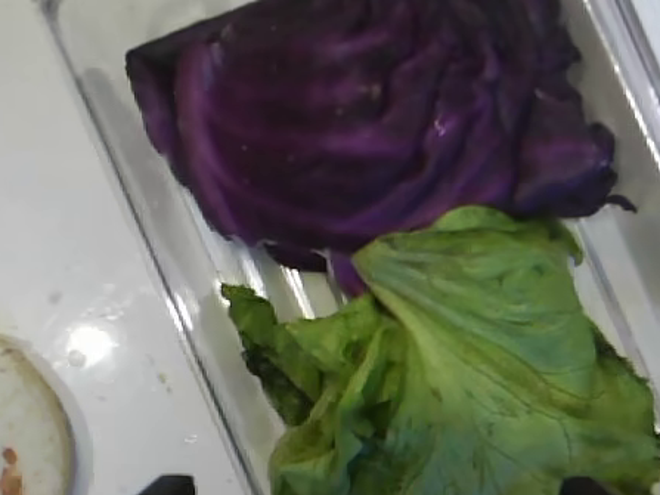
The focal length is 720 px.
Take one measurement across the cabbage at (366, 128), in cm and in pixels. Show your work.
Physical size ~ 11.3 cm
Edges: (183, 184), (570, 67)
Size in the image = sqrt((570 - 183)**2 + (184 - 67)**2) = 404 px
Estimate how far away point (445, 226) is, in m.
0.188
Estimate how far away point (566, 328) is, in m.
0.203
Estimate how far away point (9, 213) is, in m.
0.225
